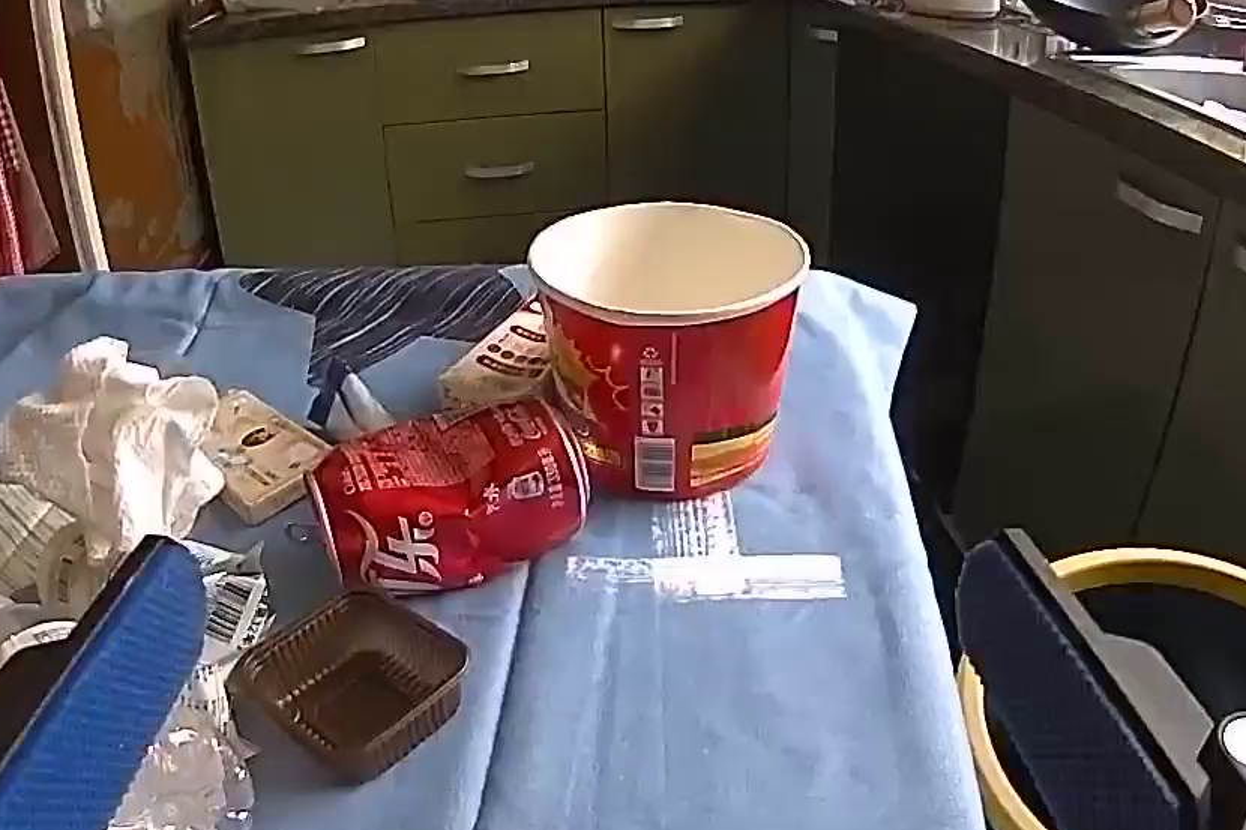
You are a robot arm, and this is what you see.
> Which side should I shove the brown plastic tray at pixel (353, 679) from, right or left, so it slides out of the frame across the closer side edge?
right
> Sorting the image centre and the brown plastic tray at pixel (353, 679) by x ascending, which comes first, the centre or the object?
the object
